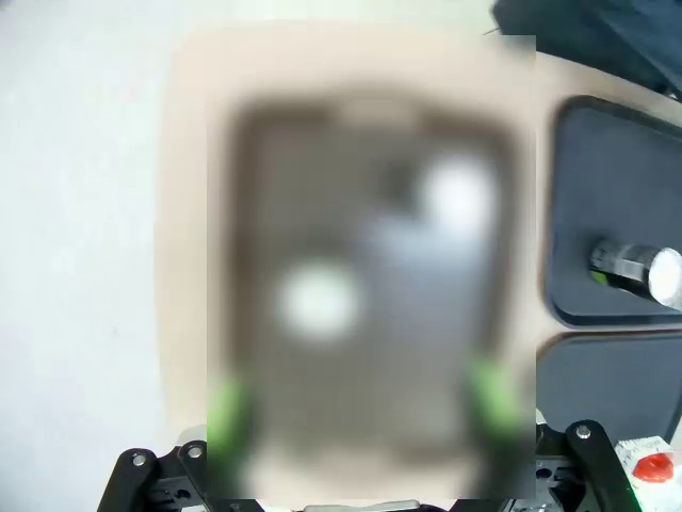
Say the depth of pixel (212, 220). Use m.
About 0.376 m.
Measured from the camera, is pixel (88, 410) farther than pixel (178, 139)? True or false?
True.
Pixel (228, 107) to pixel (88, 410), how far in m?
About 0.436 m.
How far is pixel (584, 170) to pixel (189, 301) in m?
About 0.461 m.
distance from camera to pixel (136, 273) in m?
About 0.387 m.
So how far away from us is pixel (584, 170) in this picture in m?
About 0.363 m.
